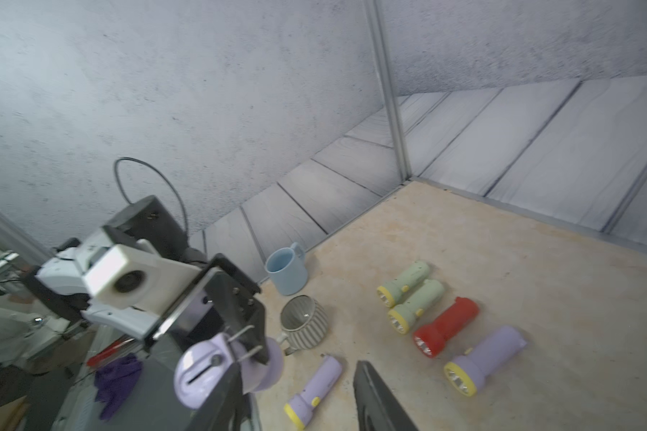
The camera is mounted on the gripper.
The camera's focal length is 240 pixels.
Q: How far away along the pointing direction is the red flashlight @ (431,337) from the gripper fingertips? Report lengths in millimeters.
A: Roughly 224 mm ahead of the tips.
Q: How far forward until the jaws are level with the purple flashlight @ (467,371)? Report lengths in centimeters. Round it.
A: Looks like 16 cm.
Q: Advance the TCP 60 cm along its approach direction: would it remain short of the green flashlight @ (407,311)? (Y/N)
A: N.
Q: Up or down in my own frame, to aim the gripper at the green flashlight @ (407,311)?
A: In the tool frame, the vertical direction toward the green flashlight @ (407,311) is down.
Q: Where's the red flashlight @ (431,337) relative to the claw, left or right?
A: Hmm, right.
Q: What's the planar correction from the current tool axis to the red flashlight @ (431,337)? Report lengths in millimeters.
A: Aligning the claw with the red flashlight @ (431,337) in the end effector's frame takes 214 mm to the right and 241 mm down.
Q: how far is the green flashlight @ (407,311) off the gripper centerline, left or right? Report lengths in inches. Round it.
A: Just about 8 in to the right.
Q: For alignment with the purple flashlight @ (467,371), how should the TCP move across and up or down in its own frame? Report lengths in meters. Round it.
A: You'd move 0.24 m to the right and 0.24 m down.
